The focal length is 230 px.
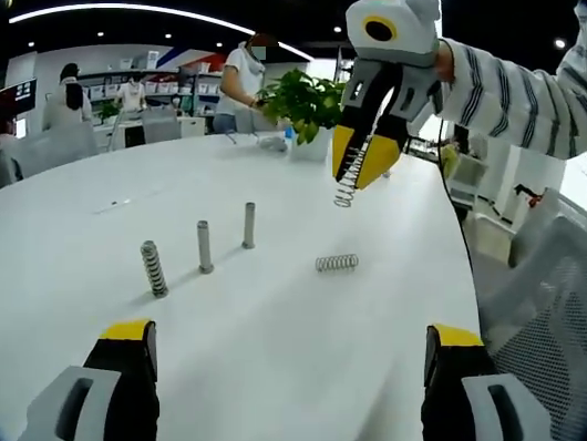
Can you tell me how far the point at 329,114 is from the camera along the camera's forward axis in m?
0.714

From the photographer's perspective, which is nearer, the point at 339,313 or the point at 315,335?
the point at 315,335

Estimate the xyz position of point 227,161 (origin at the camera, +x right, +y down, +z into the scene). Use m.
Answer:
(-0.204, -0.183, 0.690)

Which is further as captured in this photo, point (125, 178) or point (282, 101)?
point (282, 101)

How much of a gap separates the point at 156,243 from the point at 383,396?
0.993ft

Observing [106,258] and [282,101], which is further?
[282,101]

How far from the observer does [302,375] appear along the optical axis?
0.492 feet

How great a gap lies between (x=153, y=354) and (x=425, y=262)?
1.148 feet

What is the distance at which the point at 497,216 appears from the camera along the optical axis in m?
3.266

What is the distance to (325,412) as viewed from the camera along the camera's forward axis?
0.121 metres

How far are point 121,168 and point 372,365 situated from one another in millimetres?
732

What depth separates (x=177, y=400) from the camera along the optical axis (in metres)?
0.111

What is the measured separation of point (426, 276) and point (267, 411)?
261 millimetres

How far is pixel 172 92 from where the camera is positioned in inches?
181.08

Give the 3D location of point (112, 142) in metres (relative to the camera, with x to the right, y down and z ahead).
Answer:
(-1.485, -0.636, 1.420)

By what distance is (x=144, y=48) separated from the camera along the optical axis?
143.23 inches

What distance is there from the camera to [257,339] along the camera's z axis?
6.91 inches
